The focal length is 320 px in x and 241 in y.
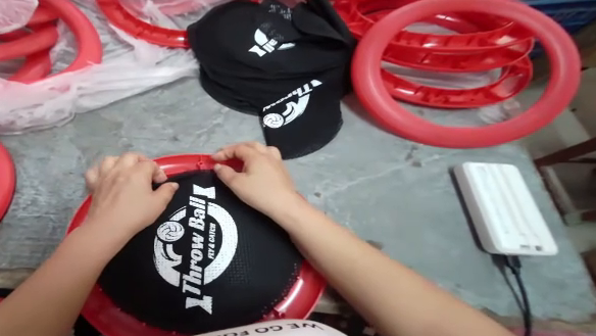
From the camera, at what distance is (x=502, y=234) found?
0.460 meters

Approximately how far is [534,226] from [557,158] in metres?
1.153

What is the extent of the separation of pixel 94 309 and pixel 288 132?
1.229 ft

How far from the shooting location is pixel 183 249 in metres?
0.337

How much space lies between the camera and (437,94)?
0.588m

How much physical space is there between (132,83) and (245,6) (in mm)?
303

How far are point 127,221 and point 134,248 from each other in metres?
0.070

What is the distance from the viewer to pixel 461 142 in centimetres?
55.4

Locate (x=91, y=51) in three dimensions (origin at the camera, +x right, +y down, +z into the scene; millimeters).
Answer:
(-316, -243, 431)

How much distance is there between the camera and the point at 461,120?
0.588 metres

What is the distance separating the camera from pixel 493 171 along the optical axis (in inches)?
19.96

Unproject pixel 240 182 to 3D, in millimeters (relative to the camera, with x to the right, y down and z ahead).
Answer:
(-62, 21, 341)

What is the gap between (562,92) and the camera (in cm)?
57.7

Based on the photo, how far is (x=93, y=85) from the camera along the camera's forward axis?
0.397 m

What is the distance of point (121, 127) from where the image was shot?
0.417m

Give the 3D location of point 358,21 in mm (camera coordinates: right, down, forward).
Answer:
(84, -307, 572)
